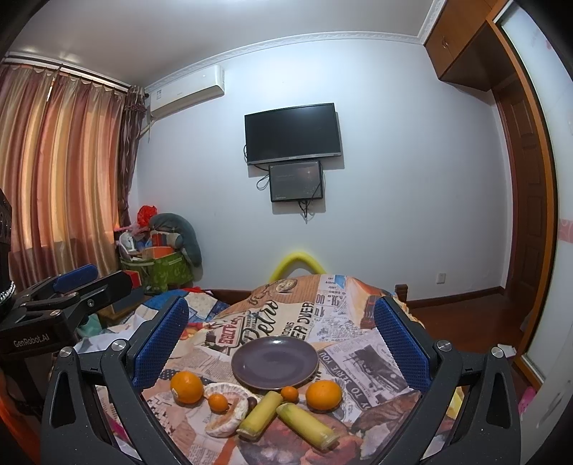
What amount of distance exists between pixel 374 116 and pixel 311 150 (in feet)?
2.024

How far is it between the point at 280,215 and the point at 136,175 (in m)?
1.713

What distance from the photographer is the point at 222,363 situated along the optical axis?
1.482 feet

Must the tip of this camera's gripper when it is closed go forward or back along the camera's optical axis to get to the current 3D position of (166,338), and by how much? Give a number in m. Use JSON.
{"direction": "back", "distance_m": 0.044}

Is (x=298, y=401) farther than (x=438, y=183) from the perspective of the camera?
No

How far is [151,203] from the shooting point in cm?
201.7

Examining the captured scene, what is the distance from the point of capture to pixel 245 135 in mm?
1638

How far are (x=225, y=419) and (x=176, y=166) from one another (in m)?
2.123

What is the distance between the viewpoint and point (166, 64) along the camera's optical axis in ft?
5.115

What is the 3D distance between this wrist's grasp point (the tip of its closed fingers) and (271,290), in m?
0.812

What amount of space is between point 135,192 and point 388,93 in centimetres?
266.4

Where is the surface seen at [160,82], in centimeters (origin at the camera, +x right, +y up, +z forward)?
(-136.5, 177.6, 179.3)

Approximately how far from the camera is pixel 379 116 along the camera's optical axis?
1452 mm

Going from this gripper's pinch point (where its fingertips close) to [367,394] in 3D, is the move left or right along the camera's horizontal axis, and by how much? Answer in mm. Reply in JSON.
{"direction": "right", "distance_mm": 167}

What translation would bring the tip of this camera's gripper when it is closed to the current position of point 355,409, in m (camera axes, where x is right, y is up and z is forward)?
(0.131, -0.267, 0.159)

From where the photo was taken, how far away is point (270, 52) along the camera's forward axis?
1538 millimetres

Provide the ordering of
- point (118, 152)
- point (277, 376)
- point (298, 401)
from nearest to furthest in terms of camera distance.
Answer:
point (298, 401), point (277, 376), point (118, 152)

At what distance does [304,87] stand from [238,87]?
60.3cm

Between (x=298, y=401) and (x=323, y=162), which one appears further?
(x=323, y=162)

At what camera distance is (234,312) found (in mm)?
831

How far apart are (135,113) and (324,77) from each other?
198.4 centimetres

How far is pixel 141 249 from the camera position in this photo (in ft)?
5.533

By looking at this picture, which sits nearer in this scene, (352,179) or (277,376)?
(277,376)

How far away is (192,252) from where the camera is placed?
1839mm

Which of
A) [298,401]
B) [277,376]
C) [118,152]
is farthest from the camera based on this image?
[118,152]

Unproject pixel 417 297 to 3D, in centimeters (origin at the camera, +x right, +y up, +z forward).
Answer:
(118.9, -51.3, 160.3)

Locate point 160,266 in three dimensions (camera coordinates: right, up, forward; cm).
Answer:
(-95.3, -23.1, 158.1)
